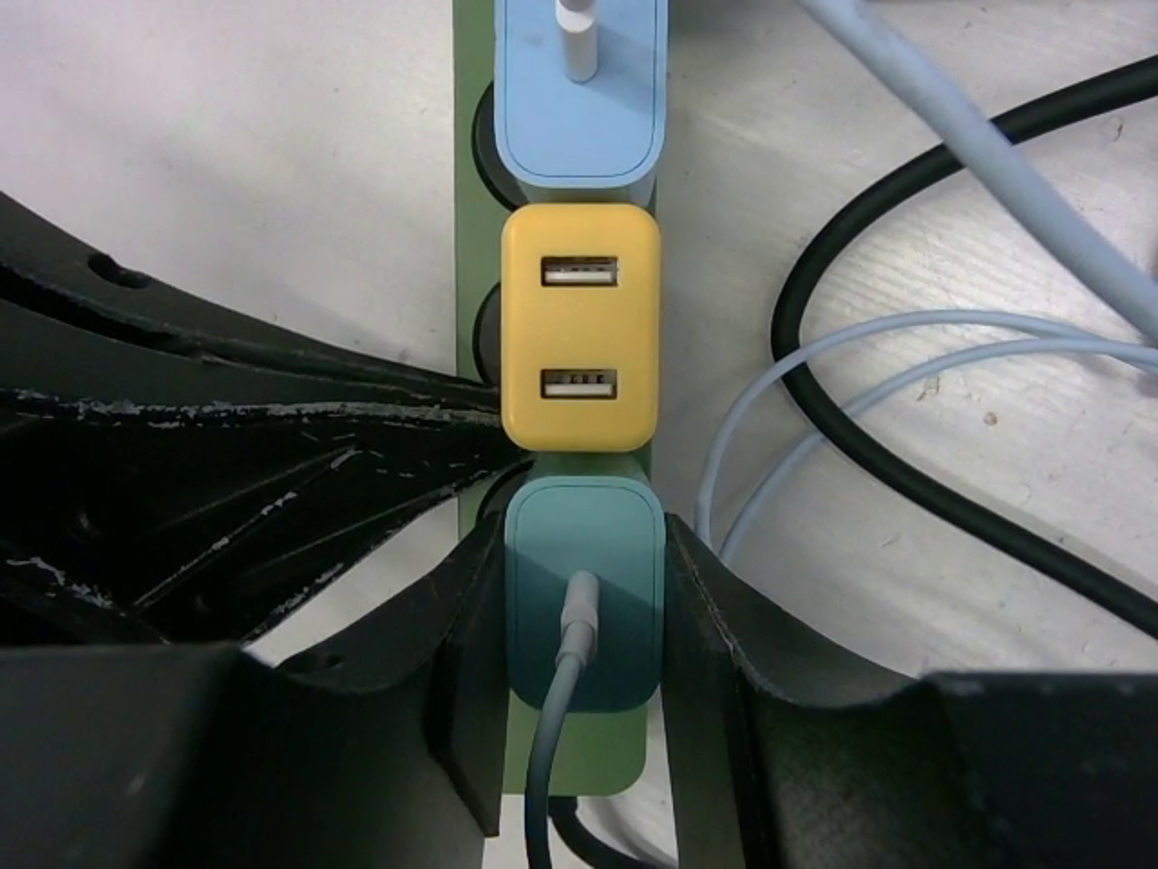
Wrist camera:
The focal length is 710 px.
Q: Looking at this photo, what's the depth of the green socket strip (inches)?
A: Approximately 6.3in
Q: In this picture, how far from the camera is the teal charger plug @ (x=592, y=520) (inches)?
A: Approximately 4.7in
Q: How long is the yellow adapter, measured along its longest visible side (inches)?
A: Approximately 1.5in
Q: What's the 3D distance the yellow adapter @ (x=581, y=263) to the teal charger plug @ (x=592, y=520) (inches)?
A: Approximately 1.7in
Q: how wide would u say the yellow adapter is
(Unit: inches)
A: Approximately 1.0in
